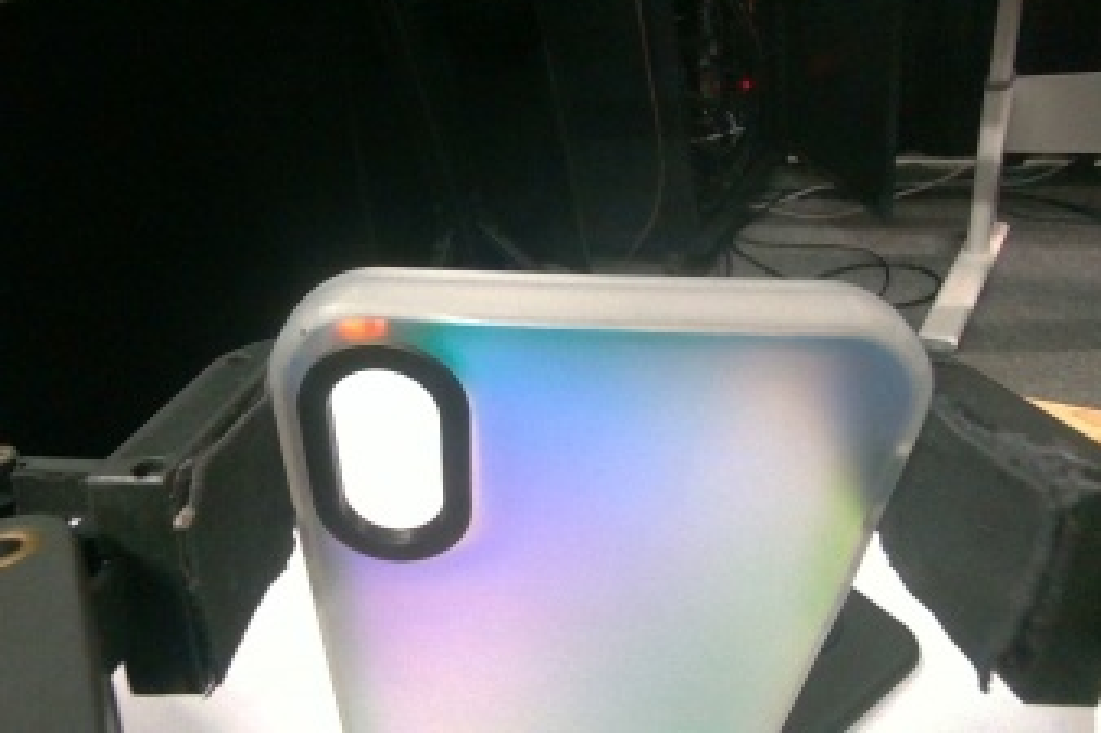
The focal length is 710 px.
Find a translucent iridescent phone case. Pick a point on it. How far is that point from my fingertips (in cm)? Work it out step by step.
Where the fingertips would meet: at (562, 381), depth ~ 11.2 cm
Translucent iridescent phone case: at (679, 415), depth ~ 7.1 cm
Ahead = object depth - fingertip depth = 7.1 - 11.2 = -4.1 cm
Right of the fingertips ~ 0.8 cm
Down from the fingertips ~ 0.1 cm
Total distance = sqrt(ahead**2 + right**2 + down**2) = sqrt((-4.1)**2 + 0.8**2 + 0.1**2) = 4.2 cm
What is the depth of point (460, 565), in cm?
8.0
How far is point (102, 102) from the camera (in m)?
1.047
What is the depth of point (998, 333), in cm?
137.4
